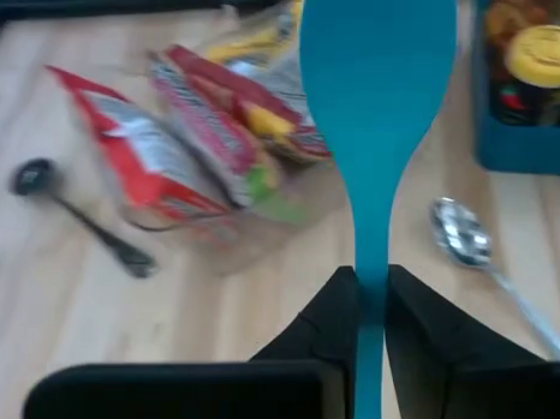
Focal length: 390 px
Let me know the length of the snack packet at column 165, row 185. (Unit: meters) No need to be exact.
Approximately 0.13 m.
